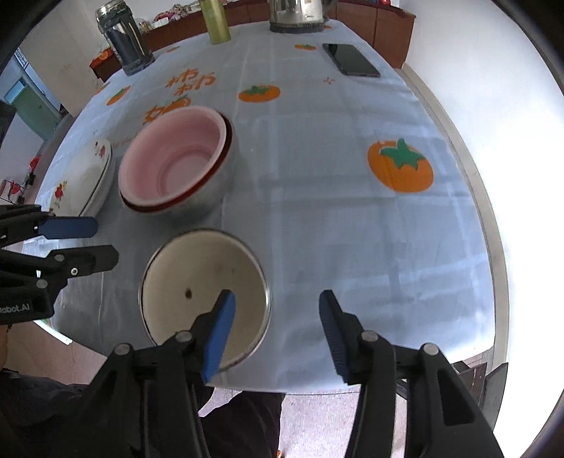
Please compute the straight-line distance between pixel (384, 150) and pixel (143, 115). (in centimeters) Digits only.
41.3
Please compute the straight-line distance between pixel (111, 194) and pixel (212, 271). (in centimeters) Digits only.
21.4
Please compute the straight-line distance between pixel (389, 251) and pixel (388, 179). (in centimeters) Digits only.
8.1
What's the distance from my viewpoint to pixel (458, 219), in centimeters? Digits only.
18.0
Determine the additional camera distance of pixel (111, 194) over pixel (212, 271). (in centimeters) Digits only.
5.3
